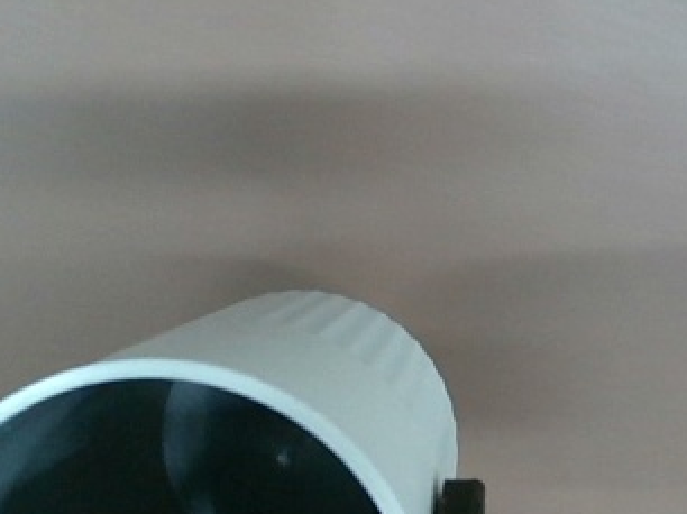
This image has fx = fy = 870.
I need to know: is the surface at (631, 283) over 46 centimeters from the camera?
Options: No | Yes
No

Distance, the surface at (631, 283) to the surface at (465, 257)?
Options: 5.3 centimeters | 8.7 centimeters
5.3 centimeters

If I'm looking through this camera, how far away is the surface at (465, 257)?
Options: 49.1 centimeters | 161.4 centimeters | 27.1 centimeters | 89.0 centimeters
27.1 centimeters

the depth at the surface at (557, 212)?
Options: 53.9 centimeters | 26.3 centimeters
26.3 centimeters

